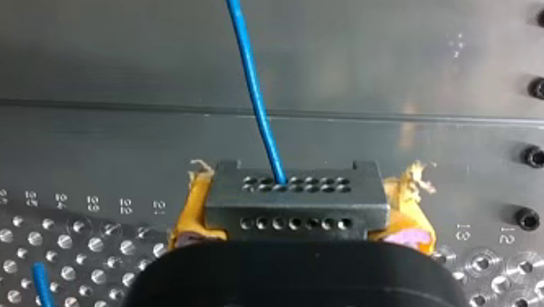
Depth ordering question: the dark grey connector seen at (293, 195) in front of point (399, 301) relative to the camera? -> no
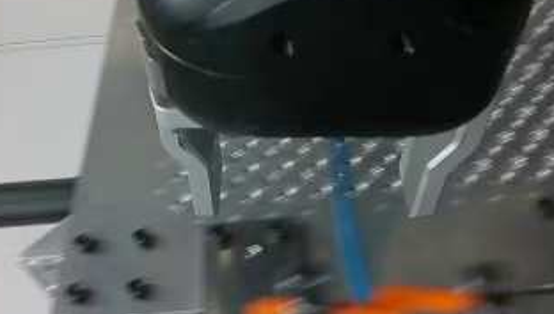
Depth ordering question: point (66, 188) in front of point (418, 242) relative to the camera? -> no
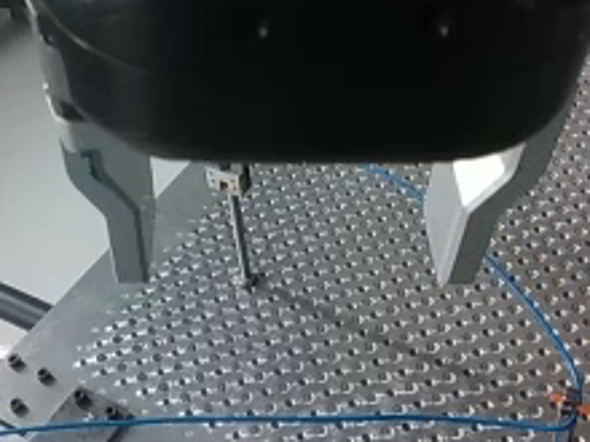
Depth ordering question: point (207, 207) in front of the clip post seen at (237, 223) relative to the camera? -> no
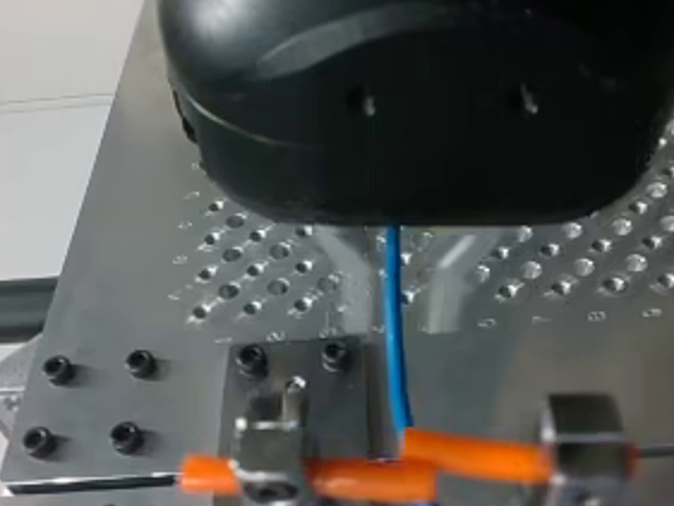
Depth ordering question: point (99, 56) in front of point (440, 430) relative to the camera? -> no
